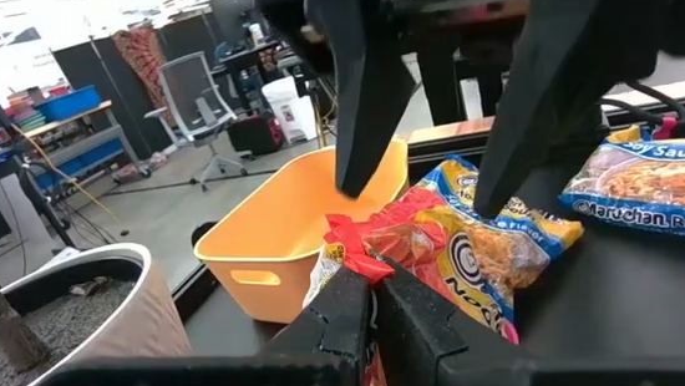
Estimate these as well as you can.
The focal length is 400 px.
Operator: Check: the spot at (95, 183) nearer than 200 centimeters to camera? Return JSON.
Robot: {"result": false}
Operator: Check: the spot at (549, 173) nearer than 100 centimeters to camera? Return JSON.
Robot: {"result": true}
Operator: Check: the spot at (189, 36) nearer than 220 centimeters to camera? Return JSON.
Robot: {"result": false}
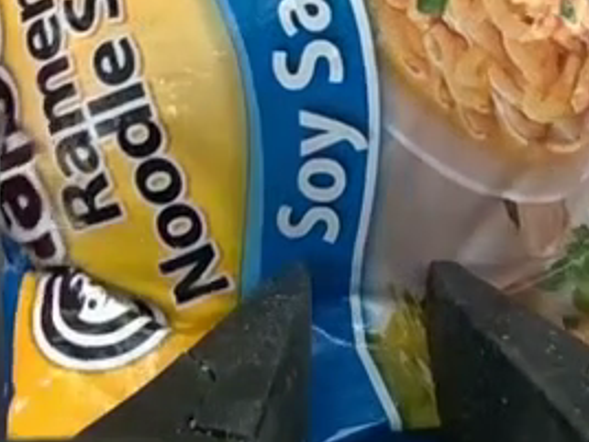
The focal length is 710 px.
Operator: Check: the spot at (313, 194) nearer than 5.1 centimeters to camera? Return JSON.
Robot: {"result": false}
Operator: Check: the spot at (561, 194) nearer than 6 centimeters to camera? Return JSON.
Robot: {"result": false}
Operator: Check: the spot at (34, 23) nearer than 3.9 centimeters to camera? Return JSON.
Robot: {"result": false}
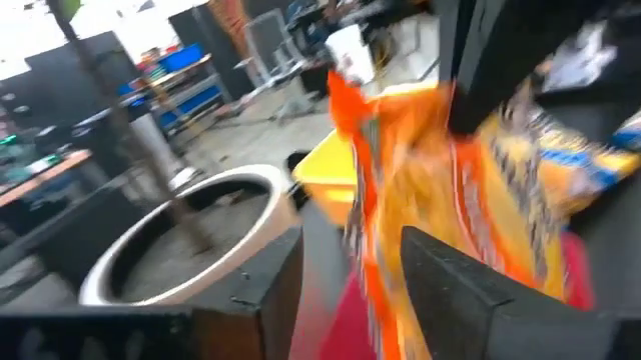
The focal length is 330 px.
Operator: Check: the spot at (457, 317) nearer than 10 centimeters to camera? Return JSON.
Robot: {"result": true}
Operator: Check: the spot at (620, 213) nearer than 10 centimeters to camera? Return JSON.
Robot: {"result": false}
Operator: Check: the spot at (421, 255) nearer than 20 centimeters to camera? Return JSON.
Robot: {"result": true}
